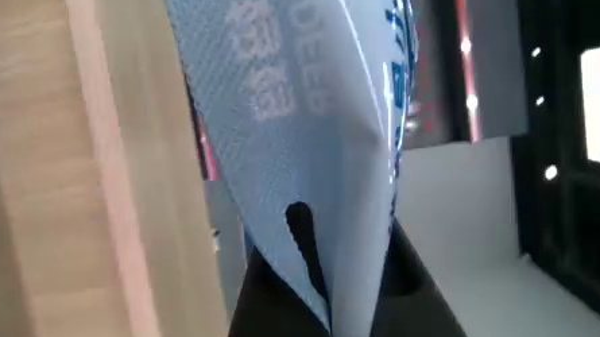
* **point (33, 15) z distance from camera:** 51 cm
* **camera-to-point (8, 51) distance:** 52 cm
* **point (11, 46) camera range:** 52 cm
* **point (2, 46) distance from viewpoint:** 52 cm
